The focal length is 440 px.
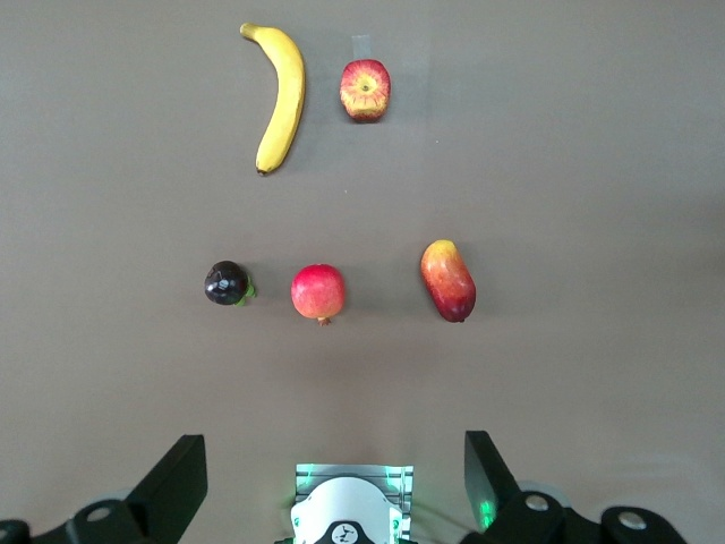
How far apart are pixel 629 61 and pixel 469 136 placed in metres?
0.234

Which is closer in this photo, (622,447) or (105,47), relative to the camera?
(105,47)

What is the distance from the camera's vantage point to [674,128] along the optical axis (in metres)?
0.612

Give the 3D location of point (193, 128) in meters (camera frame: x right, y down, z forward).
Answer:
(-0.241, -0.206, 0.608)

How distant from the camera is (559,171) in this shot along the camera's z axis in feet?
2.053

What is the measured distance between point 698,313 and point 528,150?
0.380 m

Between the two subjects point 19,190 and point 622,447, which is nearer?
point 19,190

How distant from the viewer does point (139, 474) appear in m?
0.747

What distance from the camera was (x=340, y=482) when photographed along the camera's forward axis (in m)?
0.723

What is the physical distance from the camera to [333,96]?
1.966 ft

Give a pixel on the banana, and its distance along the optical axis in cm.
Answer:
(281,95), 56.5 cm

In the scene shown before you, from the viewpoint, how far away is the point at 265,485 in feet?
2.475

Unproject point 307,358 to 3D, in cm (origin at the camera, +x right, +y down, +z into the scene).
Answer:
(-9.2, 12.9, 69.5)

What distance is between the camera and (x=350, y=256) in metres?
0.654

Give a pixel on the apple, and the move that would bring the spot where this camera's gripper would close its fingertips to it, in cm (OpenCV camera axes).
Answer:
(365,88), offset (0.9, -29.9, 38.8)

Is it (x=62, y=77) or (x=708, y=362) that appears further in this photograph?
(x=708, y=362)

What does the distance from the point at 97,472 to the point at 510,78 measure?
90.4 centimetres

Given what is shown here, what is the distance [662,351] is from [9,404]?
1060 millimetres

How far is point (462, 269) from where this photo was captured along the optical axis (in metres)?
0.609
